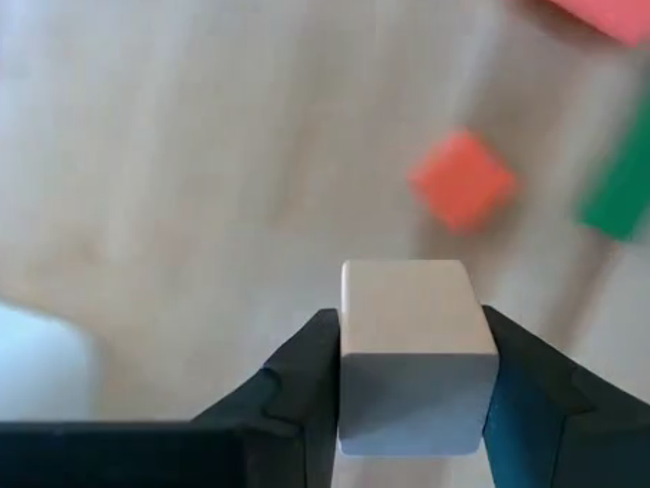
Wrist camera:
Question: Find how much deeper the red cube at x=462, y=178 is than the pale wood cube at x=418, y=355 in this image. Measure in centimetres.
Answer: 9.8

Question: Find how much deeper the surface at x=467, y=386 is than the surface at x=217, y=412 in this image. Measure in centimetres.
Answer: 2.1

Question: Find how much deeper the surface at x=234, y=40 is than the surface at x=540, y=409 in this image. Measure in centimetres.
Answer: 14.7

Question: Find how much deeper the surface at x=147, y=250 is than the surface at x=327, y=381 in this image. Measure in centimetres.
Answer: 16.1

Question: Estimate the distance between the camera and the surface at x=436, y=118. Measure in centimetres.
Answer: 20.4

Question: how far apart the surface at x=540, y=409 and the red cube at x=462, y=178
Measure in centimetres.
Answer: 12.5

